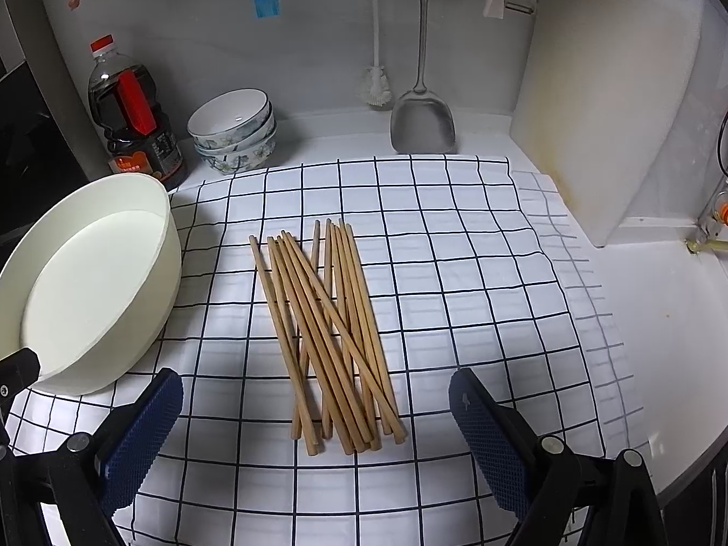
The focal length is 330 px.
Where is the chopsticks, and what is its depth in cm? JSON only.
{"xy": [328, 336], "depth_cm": 29.7}
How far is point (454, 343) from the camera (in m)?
0.28
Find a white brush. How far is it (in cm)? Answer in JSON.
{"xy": [375, 82], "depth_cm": 41.7}
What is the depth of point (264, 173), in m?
0.43
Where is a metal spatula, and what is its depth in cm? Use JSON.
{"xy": [422, 120], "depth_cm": 39.1}
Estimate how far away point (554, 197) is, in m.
0.37
